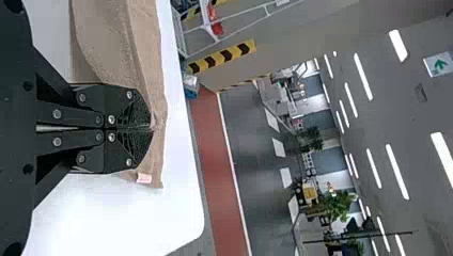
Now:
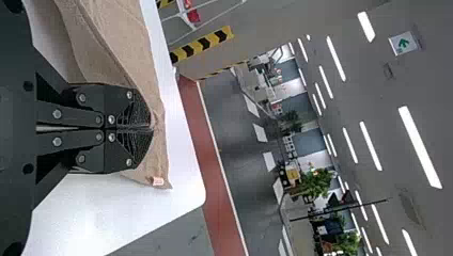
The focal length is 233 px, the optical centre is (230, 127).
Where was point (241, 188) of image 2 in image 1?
[254, 203]
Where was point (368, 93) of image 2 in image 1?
[396, 115]
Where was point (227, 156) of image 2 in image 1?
[241, 169]
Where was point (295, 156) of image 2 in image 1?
[313, 174]
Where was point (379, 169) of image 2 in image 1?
[406, 196]
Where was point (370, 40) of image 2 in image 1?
[401, 59]
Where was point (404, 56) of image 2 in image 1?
[440, 78]
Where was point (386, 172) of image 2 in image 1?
[413, 201]
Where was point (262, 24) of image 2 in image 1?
[286, 38]
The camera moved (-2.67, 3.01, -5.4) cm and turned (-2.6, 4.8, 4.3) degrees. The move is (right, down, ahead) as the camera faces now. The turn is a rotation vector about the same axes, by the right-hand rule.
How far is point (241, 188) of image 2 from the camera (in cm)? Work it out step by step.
Same point in image 1: (254, 203)
Lens distortion: small
With the camera's turn undone = (254, 203) rotated by (2.6, -4.8, -4.3) degrees = (239, 190)
Parallax in x = 239 - 241 = -2 px, too small to triangulate
Depth by eye ≈ 373.5 cm
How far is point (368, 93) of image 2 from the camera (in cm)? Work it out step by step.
Same point in image 1: (396, 115)
Lens distortion: small
With the camera's turn undone = (396, 115) rotated by (2.6, -4.8, -4.3) degrees = (367, 94)
Parallax in x = 367 - 368 = -1 px, too small to triangulate
Depth by eye ≈ 474.6 cm
